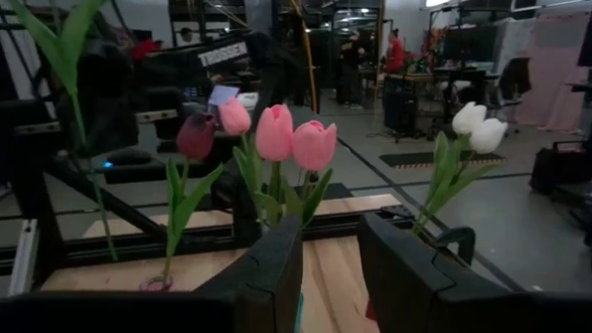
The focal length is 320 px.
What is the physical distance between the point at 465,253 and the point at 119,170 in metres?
0.91

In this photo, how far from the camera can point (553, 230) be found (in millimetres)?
2205

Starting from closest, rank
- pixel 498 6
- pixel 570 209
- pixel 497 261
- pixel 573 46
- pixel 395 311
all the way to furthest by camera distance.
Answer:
1. pixel 395 311
2. pixel 497 261
3. pixel 570 209
4. pixel 573 46
5. pixel 498 6

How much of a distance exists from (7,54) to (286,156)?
50.8 cm

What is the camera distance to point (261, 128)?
27.3 cm

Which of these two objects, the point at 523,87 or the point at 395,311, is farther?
the point at 523,87

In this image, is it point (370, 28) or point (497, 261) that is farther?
point (370, 28)

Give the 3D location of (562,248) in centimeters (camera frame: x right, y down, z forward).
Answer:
(171.6, 52.4, 200.8)

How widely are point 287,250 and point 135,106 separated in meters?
0.37

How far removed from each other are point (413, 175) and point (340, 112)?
8.822 feet

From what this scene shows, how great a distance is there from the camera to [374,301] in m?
0.09

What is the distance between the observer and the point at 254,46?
1.947 ft

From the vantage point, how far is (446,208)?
2.54 metres

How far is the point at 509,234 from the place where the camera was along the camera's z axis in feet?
7.12

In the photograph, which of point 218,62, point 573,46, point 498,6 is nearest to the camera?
point 218,62

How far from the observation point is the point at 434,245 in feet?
2.06

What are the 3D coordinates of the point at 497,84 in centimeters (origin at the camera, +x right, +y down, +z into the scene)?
(275.5, -111.6, 433.3)

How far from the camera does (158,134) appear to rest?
401 millimetres

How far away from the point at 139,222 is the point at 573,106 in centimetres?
551.8

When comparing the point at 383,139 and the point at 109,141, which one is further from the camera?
the point at 383,139

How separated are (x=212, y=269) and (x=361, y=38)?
5.25 metres

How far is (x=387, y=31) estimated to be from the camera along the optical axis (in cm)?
509.1

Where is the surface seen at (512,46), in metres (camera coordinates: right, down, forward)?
(3.035, -1.689, 4.437)
